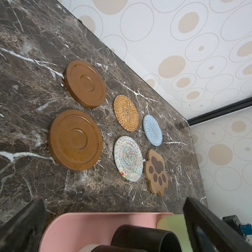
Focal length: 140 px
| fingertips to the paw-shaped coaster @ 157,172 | 14.3in |
